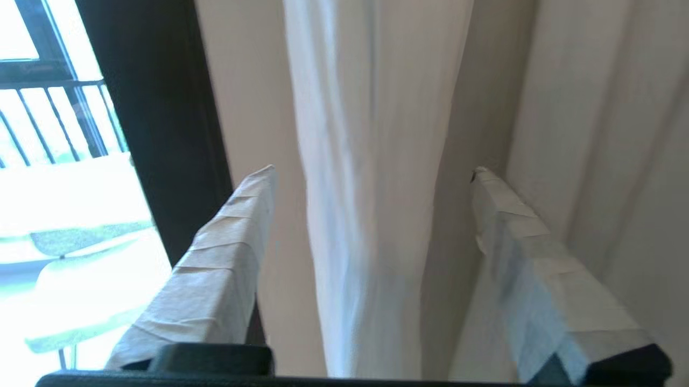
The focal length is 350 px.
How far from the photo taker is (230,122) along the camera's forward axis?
353mm

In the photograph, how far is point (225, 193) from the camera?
39.6 centimetres

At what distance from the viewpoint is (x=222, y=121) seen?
35.4 centimetres

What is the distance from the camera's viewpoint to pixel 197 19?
304 mm

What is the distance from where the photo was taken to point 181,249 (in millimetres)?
433

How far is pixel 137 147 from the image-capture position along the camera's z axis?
0.365 m

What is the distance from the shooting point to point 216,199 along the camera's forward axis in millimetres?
401

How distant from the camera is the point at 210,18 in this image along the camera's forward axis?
0.304 m

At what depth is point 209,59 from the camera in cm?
32.2
